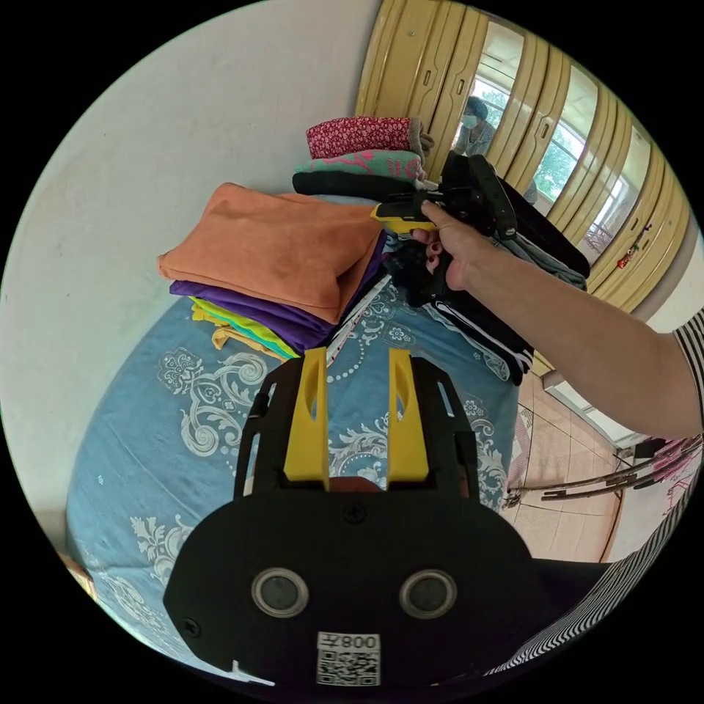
Prompt: If you measured from the camera, would the surface at 335,268 or the surface at 474,319 be closer?
Response: surface at 335,268

Prompt: Depth reading at the surface at 244,313 in centimetres? Number only.
Response: 38.5

Prompt: Ranking the surface at 231,258 and the surface at 344,369 by distance from the camera, which comes out farther?
Response: surface at 344,369

Prompt: What's the range from the camera to the surface at 210,457 in centimetres? Number only.
Response: 42.7

Prompt: Report the depth value at the surface at 362,422. I need it in centimetres. Number only.
Response: 53.5

